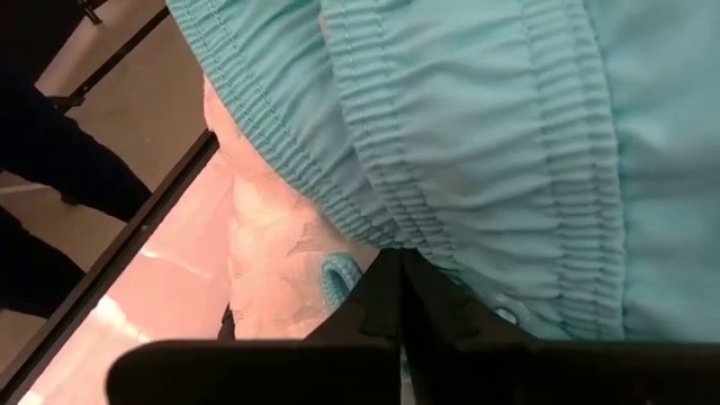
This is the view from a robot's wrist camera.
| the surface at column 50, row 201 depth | 123.9 cm. |
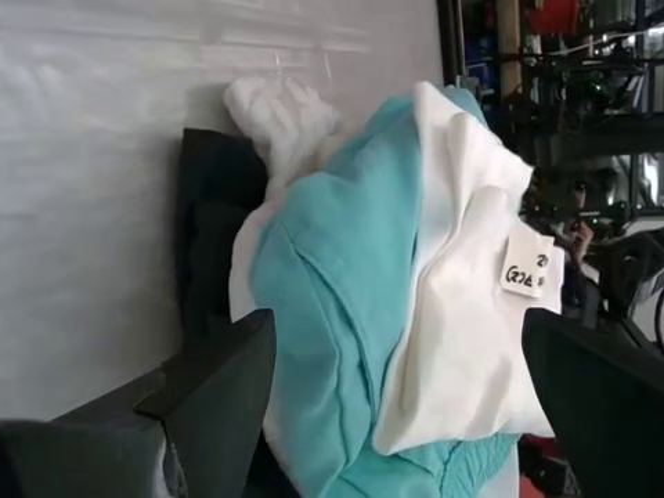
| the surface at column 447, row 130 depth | 20.8 cm. |
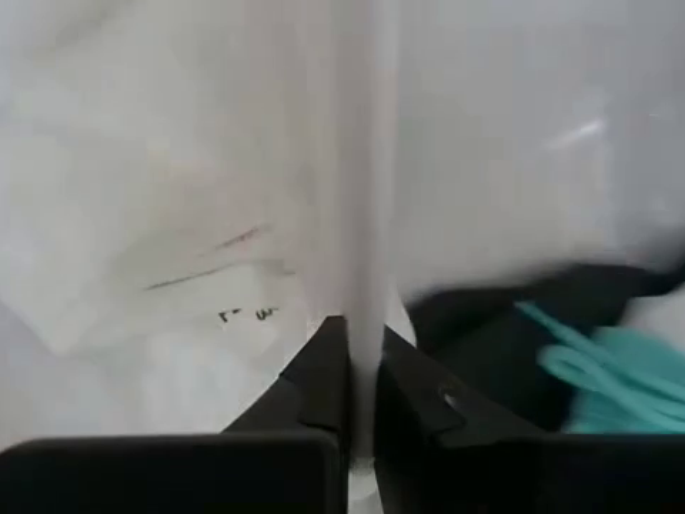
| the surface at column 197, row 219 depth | 18.8 cm. |
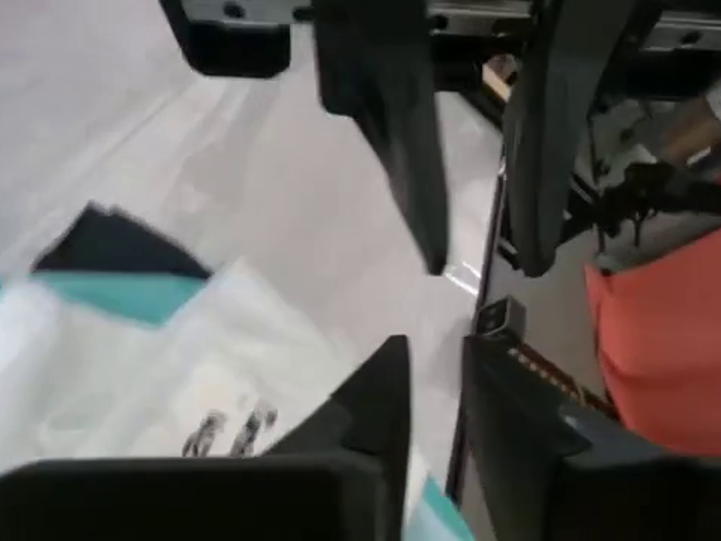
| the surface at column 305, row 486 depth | 3.5 cm. |
